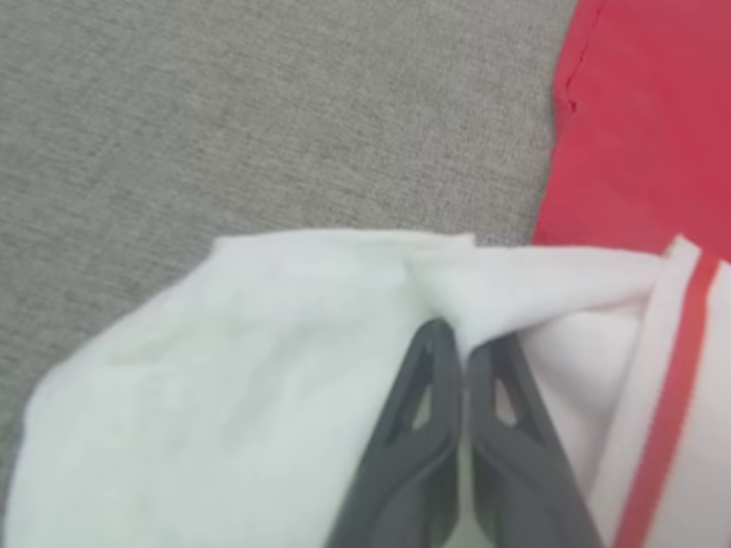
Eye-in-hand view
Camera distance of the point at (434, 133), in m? 0.173 m
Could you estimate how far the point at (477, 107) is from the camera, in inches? 7.2 in
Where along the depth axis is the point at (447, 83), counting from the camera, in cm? 18.8 cm
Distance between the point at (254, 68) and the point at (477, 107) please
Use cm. 5.8 cm
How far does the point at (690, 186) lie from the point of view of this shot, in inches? 6.8 in
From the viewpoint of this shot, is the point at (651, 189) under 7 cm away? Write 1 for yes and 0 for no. 0
